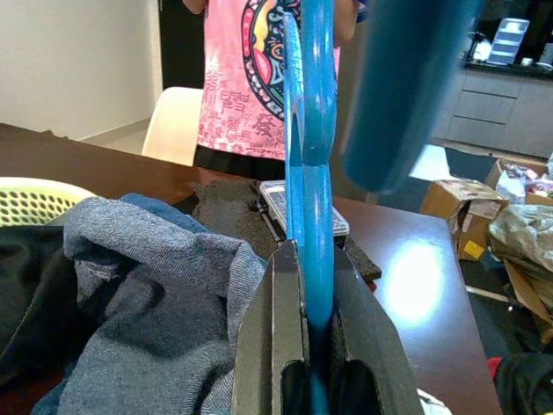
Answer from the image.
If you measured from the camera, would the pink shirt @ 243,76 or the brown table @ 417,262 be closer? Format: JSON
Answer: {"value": "brown table"}
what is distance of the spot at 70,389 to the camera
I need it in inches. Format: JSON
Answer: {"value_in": 7.0}
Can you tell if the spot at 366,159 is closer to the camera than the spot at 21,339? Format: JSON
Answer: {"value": true}
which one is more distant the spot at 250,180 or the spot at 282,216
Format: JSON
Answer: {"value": "spot at 250,180"}
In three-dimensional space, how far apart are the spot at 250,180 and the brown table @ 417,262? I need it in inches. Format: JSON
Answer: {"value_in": 13.6}
